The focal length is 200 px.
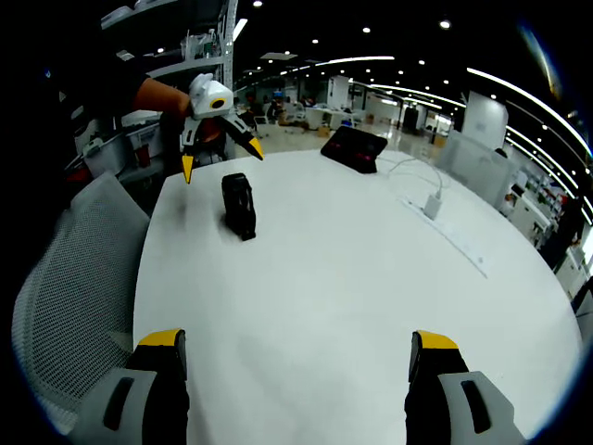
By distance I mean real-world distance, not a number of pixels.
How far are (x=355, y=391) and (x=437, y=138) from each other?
613.4 centimetres

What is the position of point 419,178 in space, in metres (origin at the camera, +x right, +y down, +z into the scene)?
(0.431, -0.208, 0.583)

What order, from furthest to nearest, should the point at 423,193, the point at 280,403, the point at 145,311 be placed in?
the point at 423,193 > the point at 145,311 > the point at 280,403

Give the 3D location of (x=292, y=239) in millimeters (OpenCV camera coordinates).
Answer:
(-9, 5, 312)

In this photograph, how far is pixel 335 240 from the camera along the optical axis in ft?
1.033

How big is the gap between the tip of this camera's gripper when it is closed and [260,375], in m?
0.093

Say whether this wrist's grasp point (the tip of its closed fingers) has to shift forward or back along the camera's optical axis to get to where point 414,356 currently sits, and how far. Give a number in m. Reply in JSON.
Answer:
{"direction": "back", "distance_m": 0.045}

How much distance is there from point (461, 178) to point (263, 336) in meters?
1.161

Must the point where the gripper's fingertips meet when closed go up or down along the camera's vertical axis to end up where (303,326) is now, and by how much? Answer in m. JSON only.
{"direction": "down", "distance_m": 0.039}

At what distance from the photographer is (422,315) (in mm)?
209

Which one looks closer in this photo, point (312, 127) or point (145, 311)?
point (145, 311)

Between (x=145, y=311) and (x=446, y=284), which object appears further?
(x=446, y=284)

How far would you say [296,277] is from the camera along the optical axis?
256 mm

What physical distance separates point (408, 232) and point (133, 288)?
20.50 inches

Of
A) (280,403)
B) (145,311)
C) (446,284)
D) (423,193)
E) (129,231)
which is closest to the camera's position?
(280,403)

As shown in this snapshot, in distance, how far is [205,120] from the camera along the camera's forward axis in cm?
30.3

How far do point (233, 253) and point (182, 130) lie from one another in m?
0.260

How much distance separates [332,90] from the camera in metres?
4.366

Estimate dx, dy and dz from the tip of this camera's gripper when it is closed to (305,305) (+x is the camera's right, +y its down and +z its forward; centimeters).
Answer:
(0.5, 2.0, 10.0)

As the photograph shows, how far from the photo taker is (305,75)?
4.401m

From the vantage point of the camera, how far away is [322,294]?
23.8cm

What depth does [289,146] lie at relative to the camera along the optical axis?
2.996 meters

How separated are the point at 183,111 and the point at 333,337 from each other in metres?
0.443

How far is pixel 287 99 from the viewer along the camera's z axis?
451.4cm

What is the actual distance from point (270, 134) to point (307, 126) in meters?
0.995

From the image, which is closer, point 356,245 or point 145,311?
point 145,311

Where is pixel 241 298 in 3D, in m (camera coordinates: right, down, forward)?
(-0.070, 0.076, 0.228)
